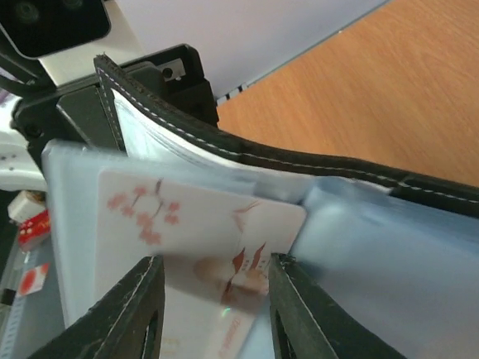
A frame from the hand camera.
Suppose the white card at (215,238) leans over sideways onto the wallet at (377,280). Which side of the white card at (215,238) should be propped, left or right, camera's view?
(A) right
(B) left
A
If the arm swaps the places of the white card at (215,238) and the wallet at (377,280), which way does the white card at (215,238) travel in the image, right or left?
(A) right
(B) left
A
